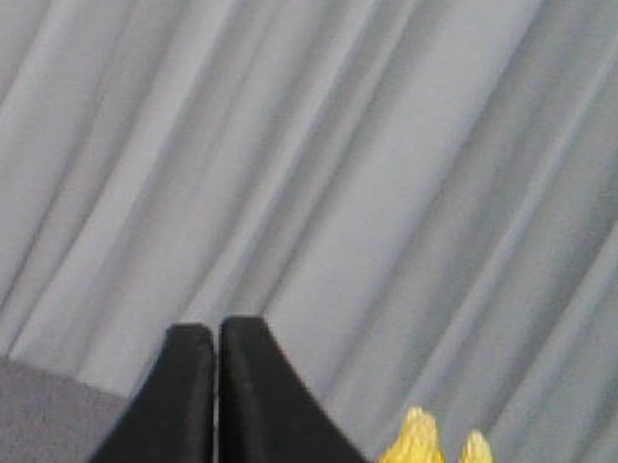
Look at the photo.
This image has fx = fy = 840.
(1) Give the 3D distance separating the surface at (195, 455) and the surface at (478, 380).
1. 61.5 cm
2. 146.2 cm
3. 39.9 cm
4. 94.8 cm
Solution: 4
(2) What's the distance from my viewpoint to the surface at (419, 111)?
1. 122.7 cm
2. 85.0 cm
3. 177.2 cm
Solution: 2
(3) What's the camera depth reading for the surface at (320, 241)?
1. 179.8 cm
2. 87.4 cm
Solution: 2
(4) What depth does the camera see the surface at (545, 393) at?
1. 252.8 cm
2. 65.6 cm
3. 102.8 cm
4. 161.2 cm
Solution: 3
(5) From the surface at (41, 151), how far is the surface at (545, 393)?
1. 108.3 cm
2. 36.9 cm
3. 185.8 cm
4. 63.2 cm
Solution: 4
